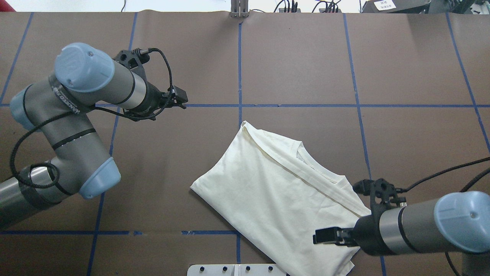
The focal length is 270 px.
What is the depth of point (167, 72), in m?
0.941
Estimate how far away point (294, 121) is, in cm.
88.4
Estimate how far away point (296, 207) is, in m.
0.769
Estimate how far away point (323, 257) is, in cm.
71.3
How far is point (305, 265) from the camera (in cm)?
71.5
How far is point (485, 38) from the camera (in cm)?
101.8
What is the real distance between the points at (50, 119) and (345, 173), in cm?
74.7
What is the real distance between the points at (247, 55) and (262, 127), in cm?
29.3
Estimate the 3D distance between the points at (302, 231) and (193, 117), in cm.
48.9
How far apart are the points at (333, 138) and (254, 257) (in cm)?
43.5
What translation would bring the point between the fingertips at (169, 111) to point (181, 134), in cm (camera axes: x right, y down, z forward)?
0.3, 6.2, 13.1
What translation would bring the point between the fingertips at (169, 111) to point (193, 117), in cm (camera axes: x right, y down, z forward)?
3.4, 0.5, 16.0
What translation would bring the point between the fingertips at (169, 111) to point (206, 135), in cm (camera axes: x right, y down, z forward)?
8.2, 6.3, 13.2
